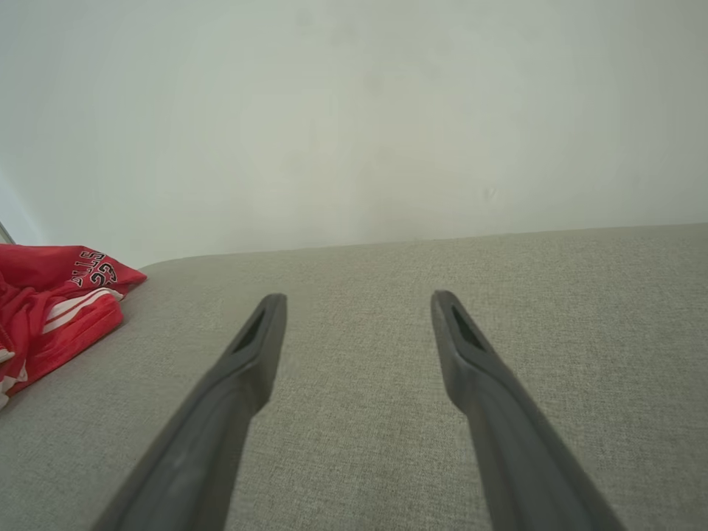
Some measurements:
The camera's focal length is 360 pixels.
From the viewpoint of this shot, is the point at (572,237) under 9.1 inches away? Format: JSON Answer: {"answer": false}
What's the range from the camera to the point at (341,504), in inches? Format: JSON Answer: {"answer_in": 6.8}
distance camera the point at (430,51)
Measure in inches. Format: JSON Answer: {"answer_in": 17.4}
Can you tell how far the point at (250,184) is from the camera, in inches? Format: JSON Answer: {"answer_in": 25.2}
please estimate depth for the point at (622,471)
Measure in inches. Format: JSON Answer: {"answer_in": 5.8}
What depth would a depth sensor at the camera report for the point at (453,494), in inches? Format: JSON Answer: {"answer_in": 6.4}
Quick one: depth of the point at (453,428), in inches? Format: JSON Answer: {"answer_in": 7.4}
